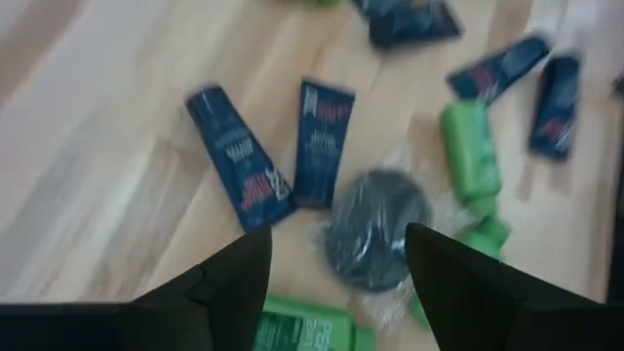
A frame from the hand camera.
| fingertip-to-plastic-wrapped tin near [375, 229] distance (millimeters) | 125 |
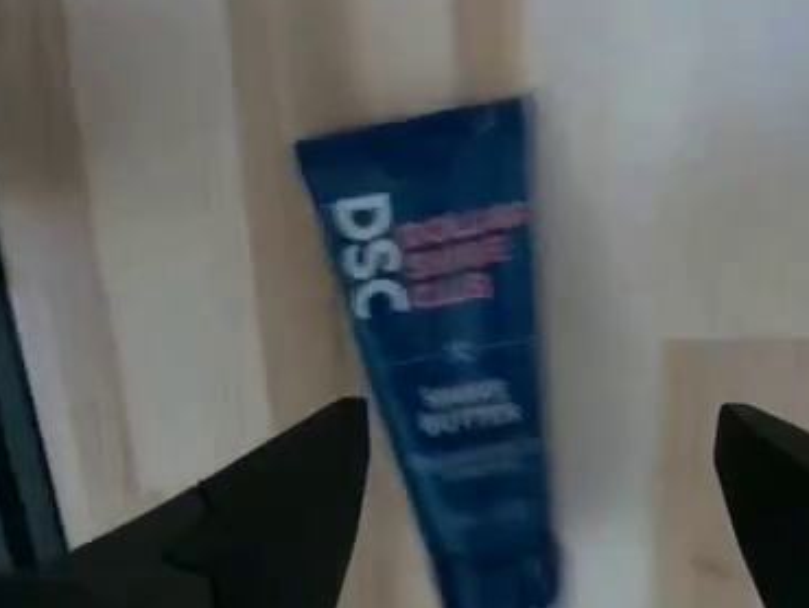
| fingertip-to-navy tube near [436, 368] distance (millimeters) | 32 |
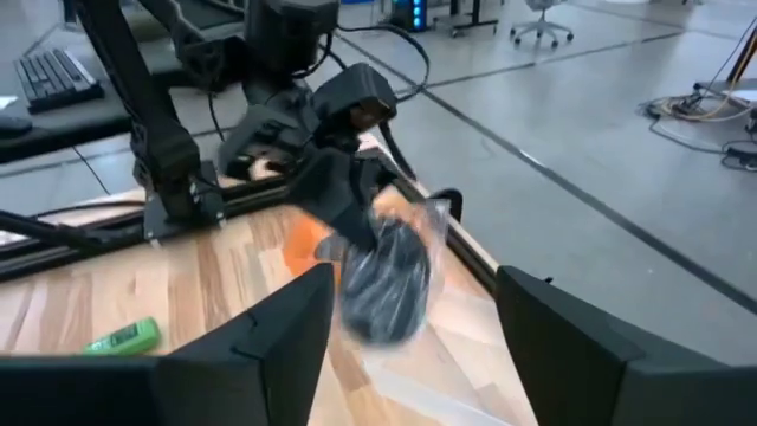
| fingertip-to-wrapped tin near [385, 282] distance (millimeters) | 185 |
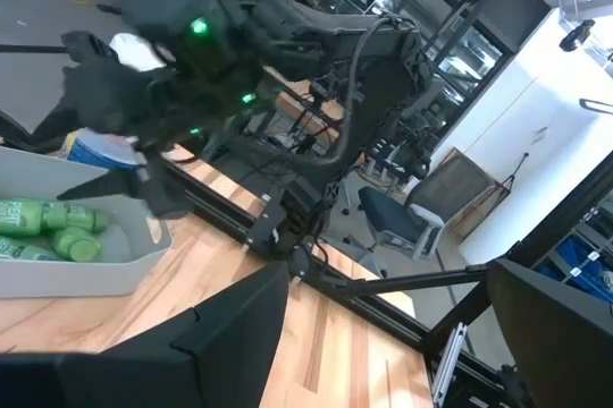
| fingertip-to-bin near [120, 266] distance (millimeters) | 386 |
